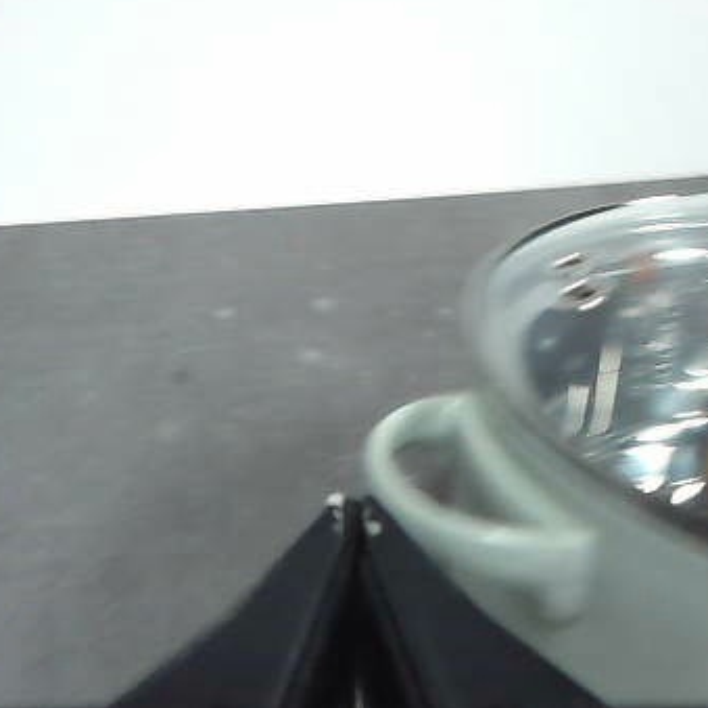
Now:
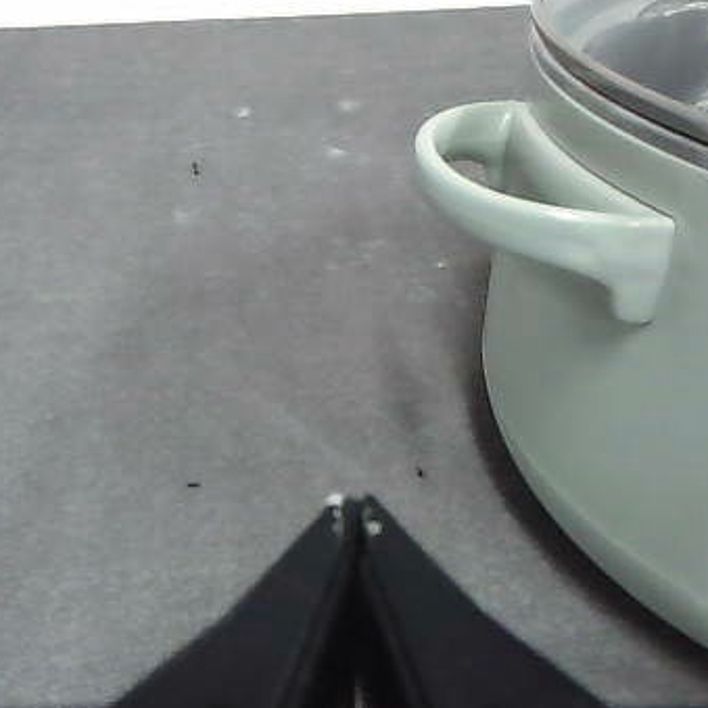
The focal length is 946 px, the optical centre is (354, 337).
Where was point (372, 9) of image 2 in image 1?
[346, 200]
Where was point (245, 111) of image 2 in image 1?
[228, 312]
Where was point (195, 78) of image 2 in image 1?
[180, 277]
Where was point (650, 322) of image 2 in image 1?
[576, 618]
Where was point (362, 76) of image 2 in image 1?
[336, 272]
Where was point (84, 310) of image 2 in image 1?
[74, 535]
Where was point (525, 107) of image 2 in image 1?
[467, 400]
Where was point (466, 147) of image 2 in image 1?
[416, 437]
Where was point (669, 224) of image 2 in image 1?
[584, 540]
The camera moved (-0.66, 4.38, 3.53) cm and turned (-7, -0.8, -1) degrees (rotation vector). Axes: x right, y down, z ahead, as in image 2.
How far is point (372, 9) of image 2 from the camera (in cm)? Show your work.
In image 1: (346, 200)
Lens distortion: small
With the camera's turn undone = (346, 200) rotated by (7, 0.8, 1) degrees = (363, 79)
Disparity in y = 79 - 9 = 70 px
Pixels from centre = 79 - 337 = -258 px
Depth = (focal length * move down - pixels from centre * move ahead) / disparity = (946 * 4.38 - (-258) * 3.53) / 70 = (4143.48 - (-910.74)) / 70 = 5054.22 / 70 = 72.2 cm
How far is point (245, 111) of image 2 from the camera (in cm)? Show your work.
In image 1: (228, 312)
Lens distortion: small
With the camera's turn undone = (228, 312) rotated by (7, 0.8, 1) degrees = (242, 193)
Disparity in y = 193 - 111 = 82 px
Pixels from centre = 193 - 337 = -144 px
Depth = (focal length * move down - pixels from centre * move ahead) / disparity = (946 * 4.38 - (-144) * 3.53) / 82 = (4143.48 - (-508.32)) / 82 = 4651.8 / 82 = 56.7 cm
